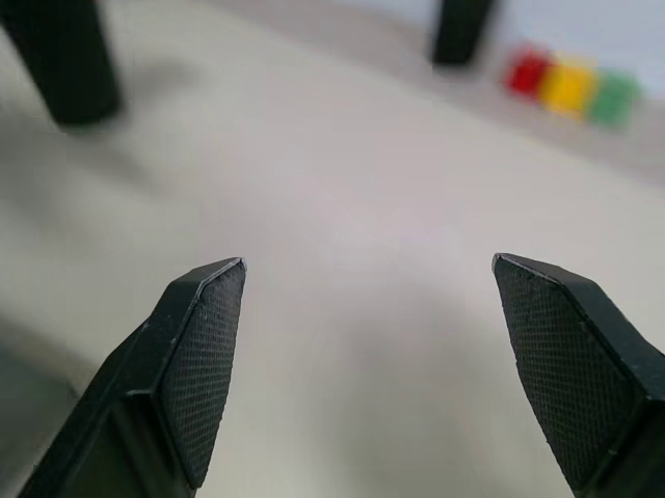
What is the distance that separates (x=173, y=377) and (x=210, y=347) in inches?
0.59

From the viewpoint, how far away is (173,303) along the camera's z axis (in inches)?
2.82

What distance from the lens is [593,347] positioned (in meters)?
0.06

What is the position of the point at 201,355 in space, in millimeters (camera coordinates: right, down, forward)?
(-22, 19, 71)

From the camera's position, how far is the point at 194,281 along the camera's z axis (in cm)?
7.8

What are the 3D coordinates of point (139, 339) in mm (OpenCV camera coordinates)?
(-30, 14, 64)

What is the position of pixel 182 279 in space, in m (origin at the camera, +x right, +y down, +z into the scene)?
(-0.028, 0.006, 0.079)

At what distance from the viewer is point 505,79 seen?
440 millimetres

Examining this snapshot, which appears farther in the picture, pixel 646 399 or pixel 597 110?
pixel 597 110

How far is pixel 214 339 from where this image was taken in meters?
0.08

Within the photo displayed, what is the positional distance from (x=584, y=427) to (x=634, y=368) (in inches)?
0.58

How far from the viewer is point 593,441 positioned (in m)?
0.06

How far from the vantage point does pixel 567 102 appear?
419 millimetres

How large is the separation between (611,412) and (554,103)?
45.0cm

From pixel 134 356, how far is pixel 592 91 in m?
0.49

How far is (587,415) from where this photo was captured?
2.58 inches

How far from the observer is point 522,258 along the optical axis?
3.75 inches

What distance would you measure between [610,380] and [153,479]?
2.76 inches

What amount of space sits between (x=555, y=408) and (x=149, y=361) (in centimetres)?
7.1

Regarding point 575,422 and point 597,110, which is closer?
point 575,422
